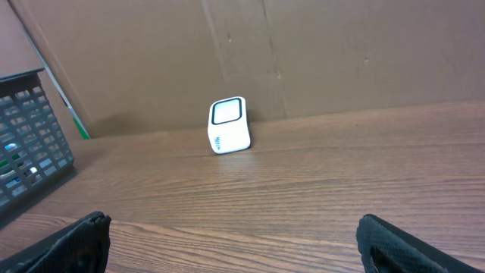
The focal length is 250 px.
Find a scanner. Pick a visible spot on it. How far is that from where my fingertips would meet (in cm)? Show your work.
Where the fingertips would meet: pixel (239, 225), depth ≈ 9.5 cm
Scanner: pixel (228, 125), depth ≈ 53.4 cm
Ahead = object depth − fingertip depth = 53.4 − 9.5 = 43.9 cm
Right of the fingertips ≈ -2.6 cm
Down from the fingertips ≈ -5.6 cm
Distance = √(ahead² + right² + down²) = √(43.9² + (-2.6)² + (-5.6)²) = 44.3 cm
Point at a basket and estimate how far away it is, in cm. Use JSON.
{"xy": [35, 145], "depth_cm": 57.3}
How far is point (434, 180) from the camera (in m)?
0.329
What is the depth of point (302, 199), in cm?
36.2
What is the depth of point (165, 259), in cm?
32.8
